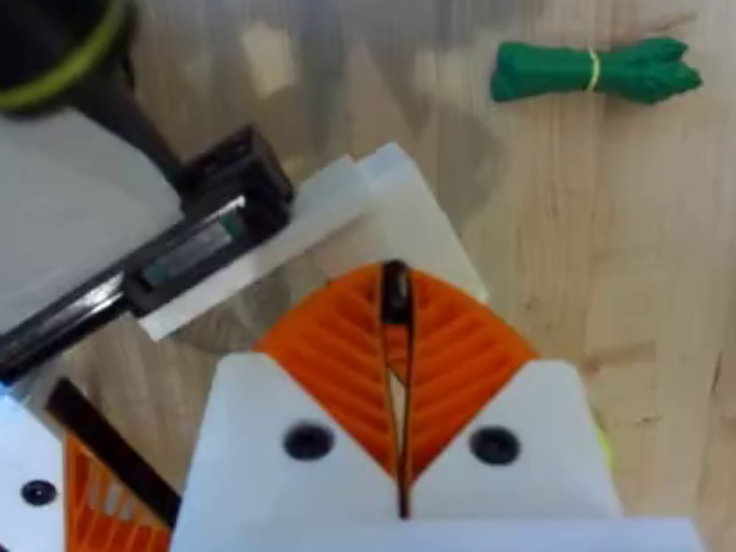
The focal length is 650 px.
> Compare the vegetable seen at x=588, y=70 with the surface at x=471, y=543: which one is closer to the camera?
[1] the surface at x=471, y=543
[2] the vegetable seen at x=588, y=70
[1]
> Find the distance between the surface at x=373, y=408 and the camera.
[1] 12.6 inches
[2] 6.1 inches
[2]
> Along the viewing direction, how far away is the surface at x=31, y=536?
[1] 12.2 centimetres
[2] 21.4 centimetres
[2]
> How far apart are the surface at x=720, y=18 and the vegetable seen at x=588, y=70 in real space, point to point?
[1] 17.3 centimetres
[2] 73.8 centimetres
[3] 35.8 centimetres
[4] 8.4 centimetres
[4]
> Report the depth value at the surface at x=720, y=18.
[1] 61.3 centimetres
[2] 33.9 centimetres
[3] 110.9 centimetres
[2]
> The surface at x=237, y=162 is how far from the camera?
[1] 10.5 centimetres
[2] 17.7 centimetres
[2]
